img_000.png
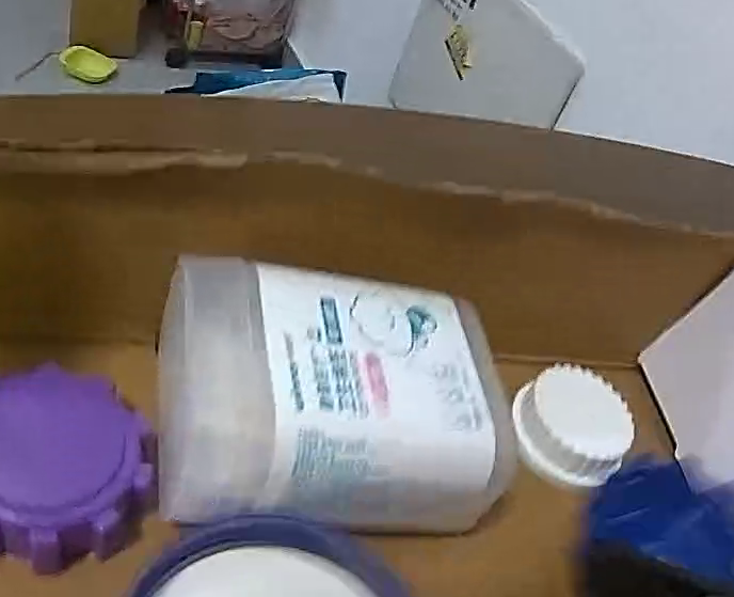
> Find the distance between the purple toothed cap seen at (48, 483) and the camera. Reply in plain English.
The depth is 16.7 cm.
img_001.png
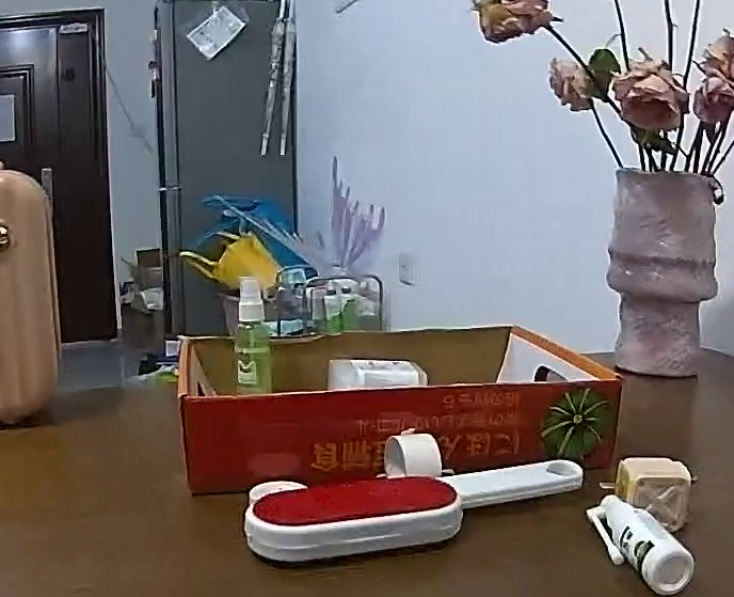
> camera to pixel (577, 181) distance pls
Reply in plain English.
That's 146.0 cm.
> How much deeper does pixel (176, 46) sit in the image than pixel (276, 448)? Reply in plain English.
Depth difference is 262.2 cm.
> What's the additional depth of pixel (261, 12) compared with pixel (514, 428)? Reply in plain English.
Pixel (261, 12) is farther by 267.4 cm.
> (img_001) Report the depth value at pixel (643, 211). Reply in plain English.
Roughly 88.2 cm from the viewpoint.
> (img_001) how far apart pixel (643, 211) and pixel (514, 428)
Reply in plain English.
Looks like 42.4 cm.
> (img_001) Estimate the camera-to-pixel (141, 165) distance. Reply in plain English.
Its depth is about 480.6 cm.
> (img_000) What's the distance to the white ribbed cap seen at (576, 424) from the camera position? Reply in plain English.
Roughly 23.9 cm.
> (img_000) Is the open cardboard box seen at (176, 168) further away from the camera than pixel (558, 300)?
No.
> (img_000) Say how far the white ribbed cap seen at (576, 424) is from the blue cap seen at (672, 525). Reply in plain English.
About 4.8 cm.
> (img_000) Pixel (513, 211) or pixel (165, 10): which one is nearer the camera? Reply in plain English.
The closer one is pixel (513, 211).
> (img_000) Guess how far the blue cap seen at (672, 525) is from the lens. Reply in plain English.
Somewhere near 20.0 cm.
